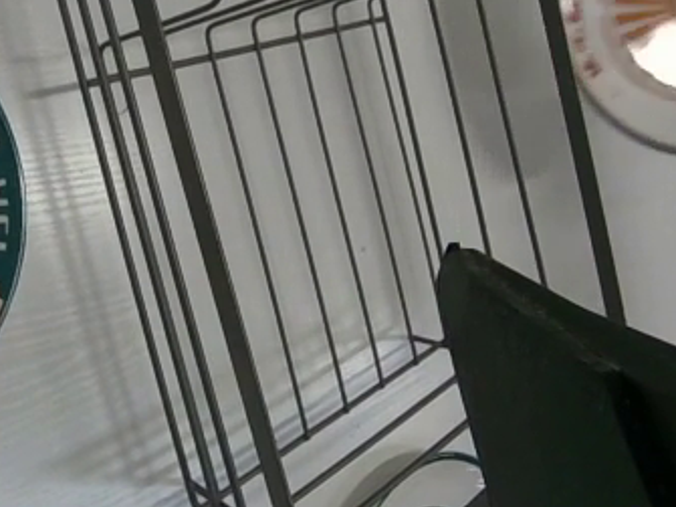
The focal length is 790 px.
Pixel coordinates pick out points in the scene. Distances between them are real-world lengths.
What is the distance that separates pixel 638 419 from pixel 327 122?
0.373m

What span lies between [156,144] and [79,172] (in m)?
0.042

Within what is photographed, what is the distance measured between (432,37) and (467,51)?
3.8 cm

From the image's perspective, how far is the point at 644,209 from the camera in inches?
29.04

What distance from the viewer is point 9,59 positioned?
1.006 ft

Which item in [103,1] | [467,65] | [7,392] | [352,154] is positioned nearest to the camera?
[7,392]

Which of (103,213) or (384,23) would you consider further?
(384,23)

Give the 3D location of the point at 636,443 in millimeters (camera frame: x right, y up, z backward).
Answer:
(29, -18, -83)

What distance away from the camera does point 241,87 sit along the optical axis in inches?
15.64

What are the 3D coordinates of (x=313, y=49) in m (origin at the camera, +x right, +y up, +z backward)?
(-0.014, 0.114, -0.436)

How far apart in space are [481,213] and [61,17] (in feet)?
0.925

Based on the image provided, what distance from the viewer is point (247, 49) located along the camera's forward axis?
1.301 feet

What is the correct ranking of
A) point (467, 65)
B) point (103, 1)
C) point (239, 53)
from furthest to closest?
point (467, 65), point (239, 53), point (103, 1)

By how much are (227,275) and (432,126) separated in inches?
11.40

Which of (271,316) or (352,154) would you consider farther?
(352,154)

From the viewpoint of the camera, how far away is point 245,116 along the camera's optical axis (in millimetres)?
399

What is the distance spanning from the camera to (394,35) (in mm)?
488

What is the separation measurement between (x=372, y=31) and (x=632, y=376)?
40.7 cm

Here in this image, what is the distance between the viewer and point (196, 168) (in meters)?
0.247

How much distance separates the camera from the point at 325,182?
1.449 feet

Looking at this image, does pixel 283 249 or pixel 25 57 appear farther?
pixel 283 249

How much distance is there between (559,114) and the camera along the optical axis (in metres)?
0.634

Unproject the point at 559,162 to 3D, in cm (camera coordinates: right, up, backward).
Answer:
(16.9, 7.2, -63.1)
